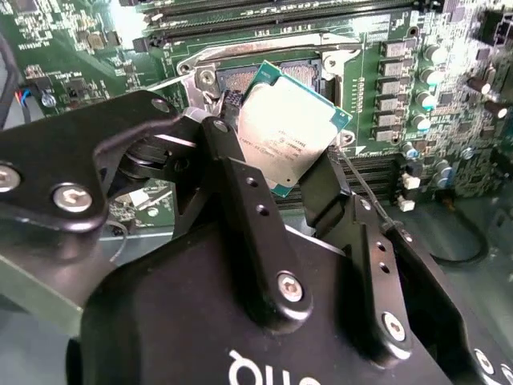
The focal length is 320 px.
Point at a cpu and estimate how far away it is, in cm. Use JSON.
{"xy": [288, 128], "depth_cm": 14.5}
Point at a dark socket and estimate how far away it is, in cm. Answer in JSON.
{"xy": [240, 79], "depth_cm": 18.3}
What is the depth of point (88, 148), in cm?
7.5
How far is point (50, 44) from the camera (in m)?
0.174
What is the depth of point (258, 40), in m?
0.172
